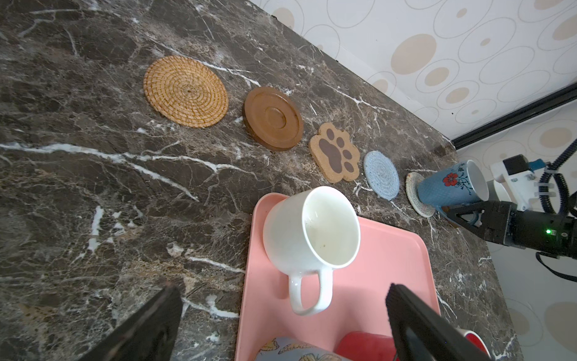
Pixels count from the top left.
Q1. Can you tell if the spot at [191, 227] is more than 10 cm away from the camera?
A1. yes

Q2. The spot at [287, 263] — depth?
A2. Maybe 0.234 m.

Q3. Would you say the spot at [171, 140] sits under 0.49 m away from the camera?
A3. yes

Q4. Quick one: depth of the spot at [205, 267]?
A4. It's about 0.229 m away.

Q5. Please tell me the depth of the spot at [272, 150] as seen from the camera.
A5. The spot at [272, 150] sits about 0.331 m away.

